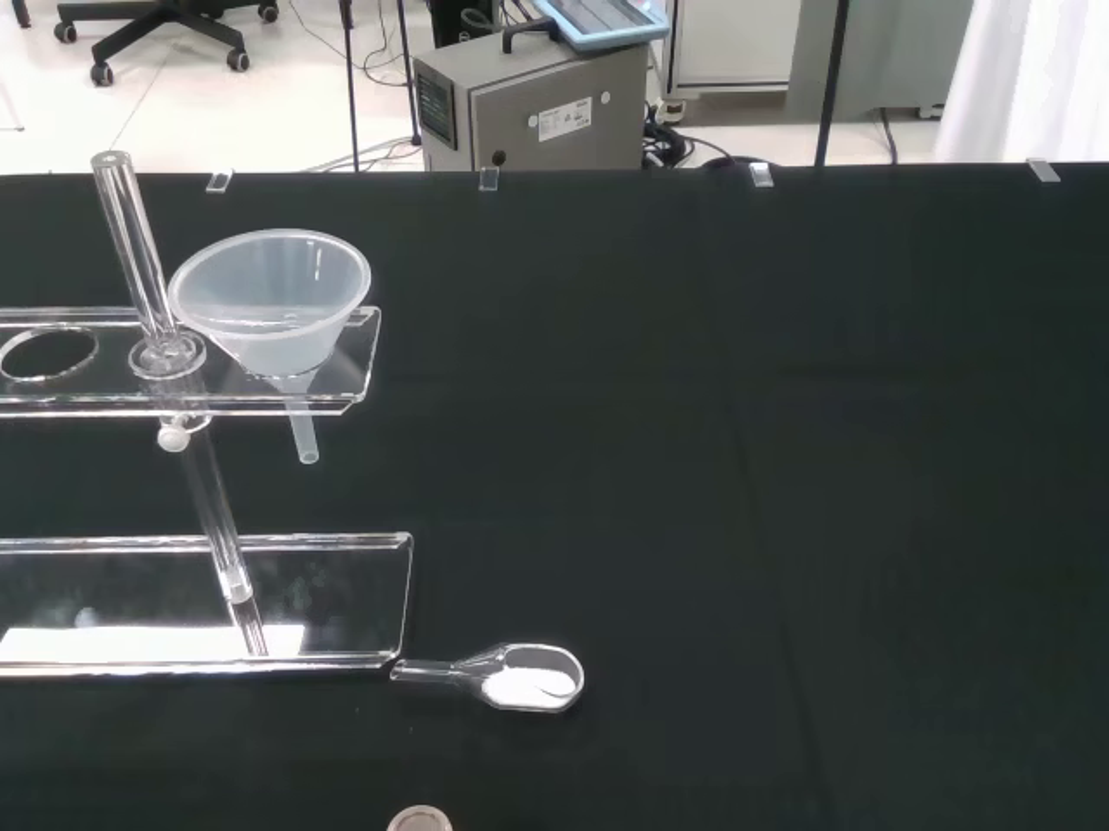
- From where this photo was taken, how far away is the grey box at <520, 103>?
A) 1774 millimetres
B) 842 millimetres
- A
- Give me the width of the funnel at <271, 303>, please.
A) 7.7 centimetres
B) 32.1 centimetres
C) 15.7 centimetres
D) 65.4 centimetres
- A
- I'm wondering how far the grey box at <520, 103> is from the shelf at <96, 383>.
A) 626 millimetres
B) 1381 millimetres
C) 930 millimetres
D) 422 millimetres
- B
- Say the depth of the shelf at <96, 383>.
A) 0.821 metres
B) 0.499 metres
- B
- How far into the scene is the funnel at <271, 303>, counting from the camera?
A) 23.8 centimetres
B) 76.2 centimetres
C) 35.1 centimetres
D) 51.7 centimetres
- D
